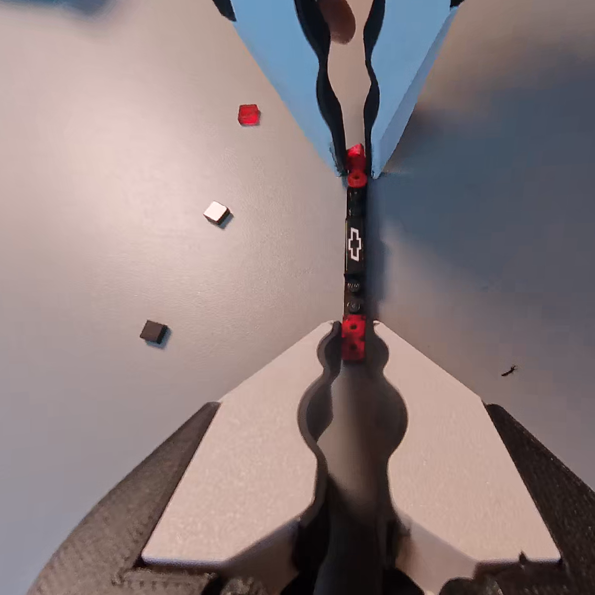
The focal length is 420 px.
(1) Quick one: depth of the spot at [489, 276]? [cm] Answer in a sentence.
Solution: Relative to the camera, the spot at [489, 276] sits at a depth of 15 cm.
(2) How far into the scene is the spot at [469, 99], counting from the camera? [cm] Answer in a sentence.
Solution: The estimated depth of the spot at [469, 99] from the camera is 19 cm.
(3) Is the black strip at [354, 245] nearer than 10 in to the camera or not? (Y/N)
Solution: Y
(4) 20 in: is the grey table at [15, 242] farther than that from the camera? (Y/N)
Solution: N
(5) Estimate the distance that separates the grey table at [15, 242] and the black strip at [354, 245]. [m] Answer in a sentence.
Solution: Measured in 3D, the distance from the grey table at [15, 242] to the black strip at [354, 245] is 0.15 m.
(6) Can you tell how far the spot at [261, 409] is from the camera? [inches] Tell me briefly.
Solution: The spot at [261, 409] sits 4 in from the camera.
